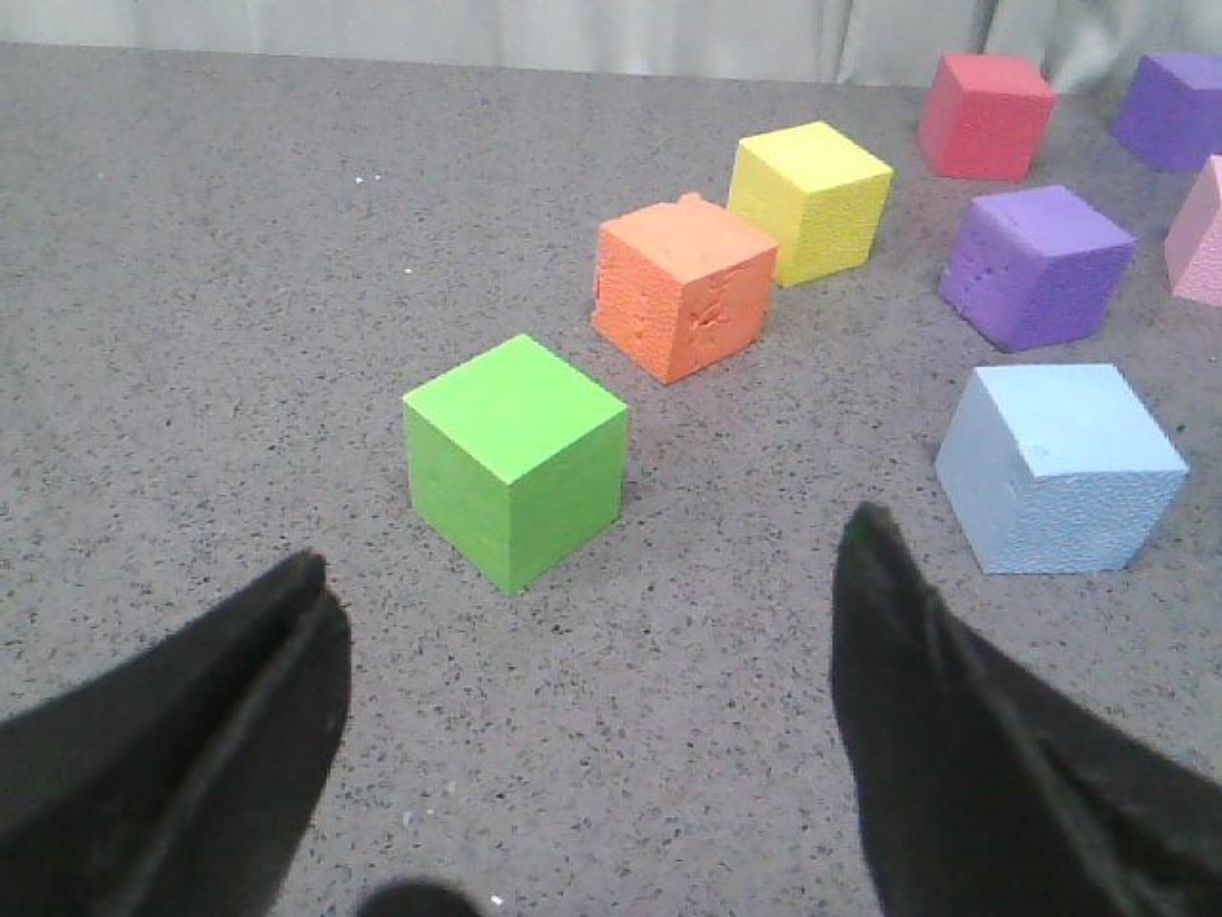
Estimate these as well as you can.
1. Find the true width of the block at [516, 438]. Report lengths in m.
0.087 metres
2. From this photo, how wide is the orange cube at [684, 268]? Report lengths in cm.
8.4 centimetres
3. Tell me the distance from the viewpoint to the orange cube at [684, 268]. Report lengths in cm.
42.1 centimetres
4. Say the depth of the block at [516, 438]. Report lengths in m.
0.331 metres
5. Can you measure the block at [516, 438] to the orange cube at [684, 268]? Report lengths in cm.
13.4 centimetres
